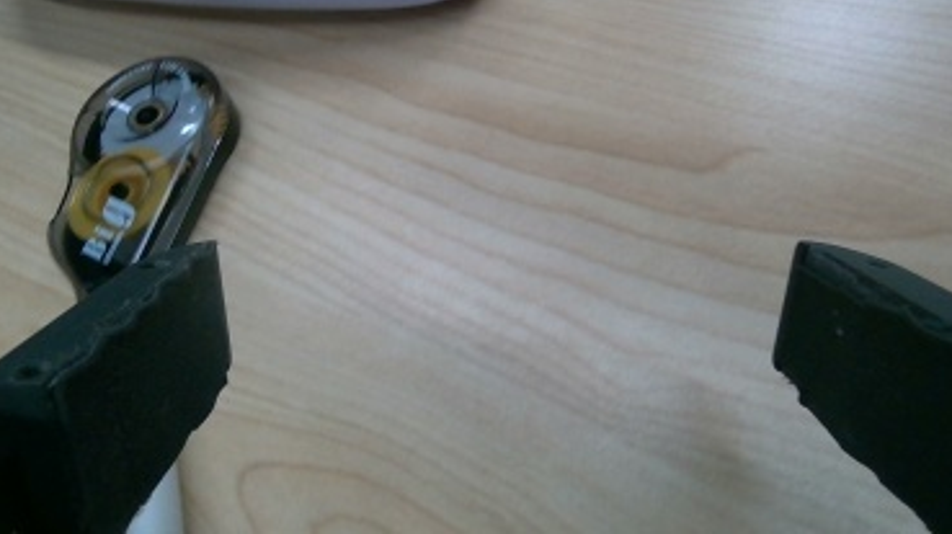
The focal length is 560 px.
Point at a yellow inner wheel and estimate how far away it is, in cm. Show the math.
Location: (130, 179)
Opposite edges: (79, 236), (159, 156)
Size in pixels = sqrt((159 - 79)^2 + (236 - 156)^2) = 113 px
Physical size ≈ 3.0 cm
Depth = focal length * physical size / size in pixels = 560 * 3.0 / 113 = 14.9 cm
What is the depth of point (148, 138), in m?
0.166
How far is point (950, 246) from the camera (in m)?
0.127
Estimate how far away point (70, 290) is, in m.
0.160
